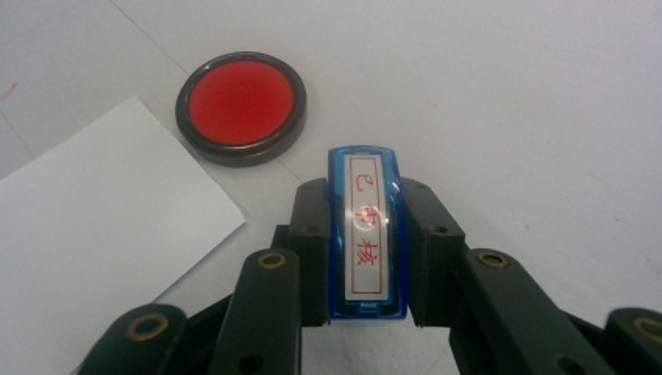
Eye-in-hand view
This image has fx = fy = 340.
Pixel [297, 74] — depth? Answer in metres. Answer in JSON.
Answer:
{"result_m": 0.187}
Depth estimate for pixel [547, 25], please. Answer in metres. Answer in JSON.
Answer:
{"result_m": 0.219}
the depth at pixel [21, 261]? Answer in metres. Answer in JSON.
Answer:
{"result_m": 0.156}
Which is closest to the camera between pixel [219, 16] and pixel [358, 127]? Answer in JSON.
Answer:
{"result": "pixel [358, 127]"}
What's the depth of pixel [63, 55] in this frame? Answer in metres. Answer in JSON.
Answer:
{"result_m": 0.210}
